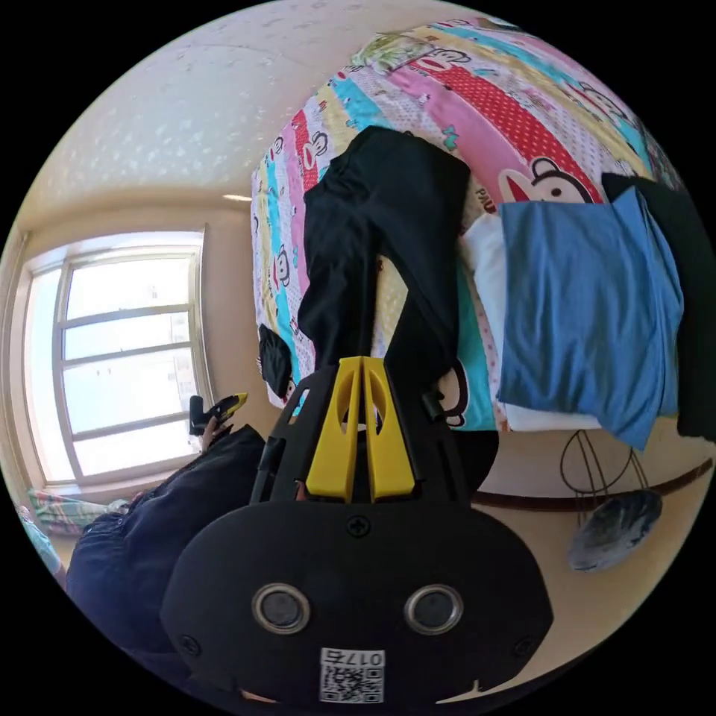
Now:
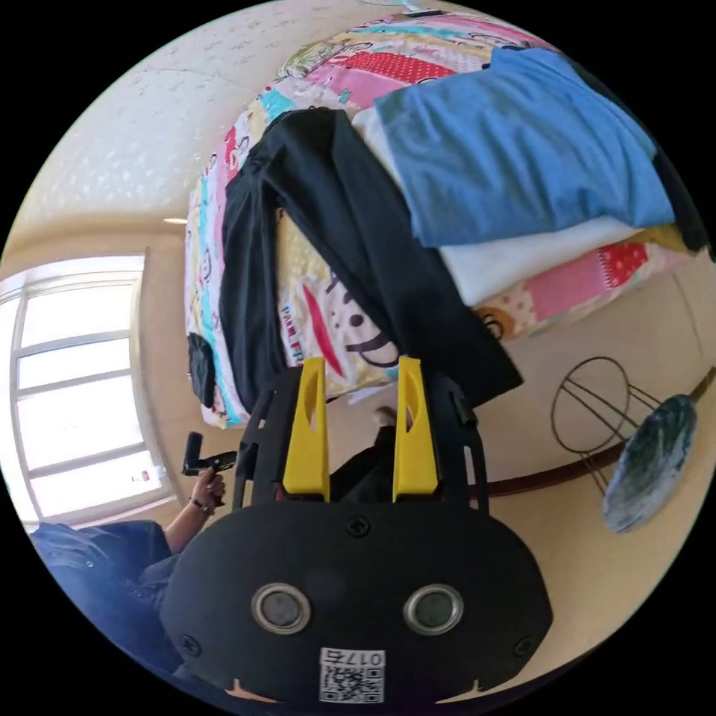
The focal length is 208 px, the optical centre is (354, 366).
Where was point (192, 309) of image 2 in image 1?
[264, 302]
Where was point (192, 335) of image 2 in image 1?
[265, 329]
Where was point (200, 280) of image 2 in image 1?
[274, 278]
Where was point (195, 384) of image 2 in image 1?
[268, 374]
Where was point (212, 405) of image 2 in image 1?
[283, 394]
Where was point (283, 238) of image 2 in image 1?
[384, 290]
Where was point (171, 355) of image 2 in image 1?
[234, 333]
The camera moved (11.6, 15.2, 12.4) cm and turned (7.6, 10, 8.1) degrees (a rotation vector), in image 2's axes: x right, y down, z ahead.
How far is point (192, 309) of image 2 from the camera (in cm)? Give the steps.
In image 1: (264, 302)
Lens distortion: too large to triangulate
Estimated depth ≈ 83.2 cm
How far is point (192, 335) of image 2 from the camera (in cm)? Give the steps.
In image 1: (265, 329)
Lens distortion: too large to triangulate
Estimated depth ≈ 78.6 cm
